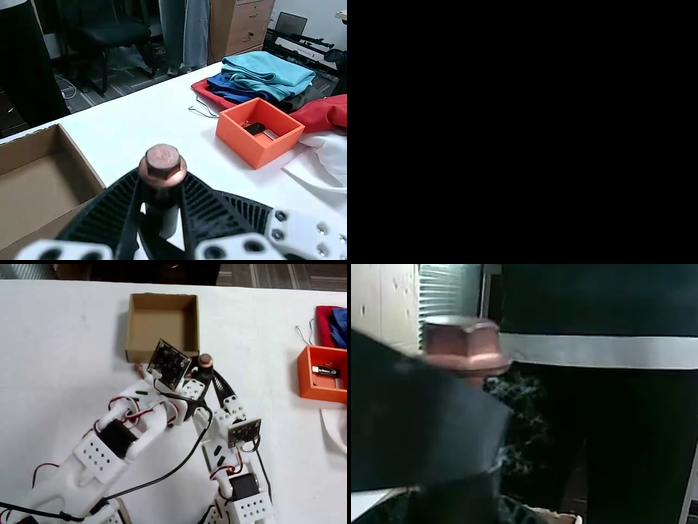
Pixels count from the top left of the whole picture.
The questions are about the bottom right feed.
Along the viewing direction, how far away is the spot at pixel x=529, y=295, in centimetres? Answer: Roughly 88.7 cm from the viewpoint.
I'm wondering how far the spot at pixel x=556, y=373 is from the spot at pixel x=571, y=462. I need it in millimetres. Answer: ~233 mm
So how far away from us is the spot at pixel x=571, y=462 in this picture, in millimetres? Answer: Depth: 1078 mm.
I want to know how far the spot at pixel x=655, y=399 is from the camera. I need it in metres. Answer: The camera is 0.930 m from the spot at pixel x=655, y=399.
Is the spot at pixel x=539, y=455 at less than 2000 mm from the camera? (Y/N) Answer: Y
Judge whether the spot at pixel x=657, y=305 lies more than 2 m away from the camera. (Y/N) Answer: N
